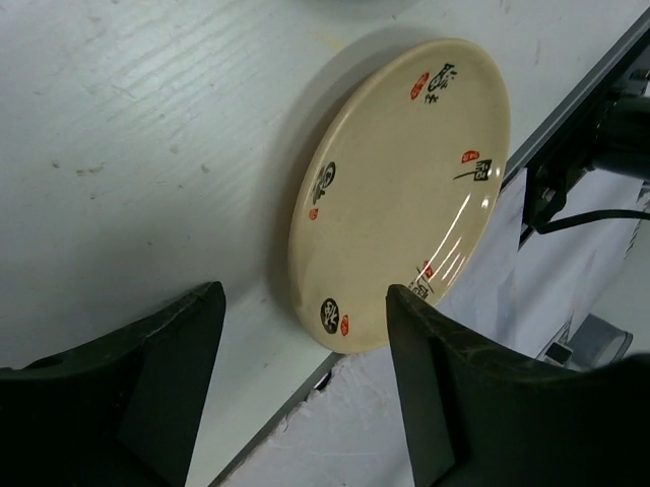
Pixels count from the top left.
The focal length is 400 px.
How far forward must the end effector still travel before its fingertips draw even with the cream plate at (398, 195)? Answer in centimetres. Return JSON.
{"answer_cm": 6.5}
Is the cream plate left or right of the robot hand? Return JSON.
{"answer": "right"}
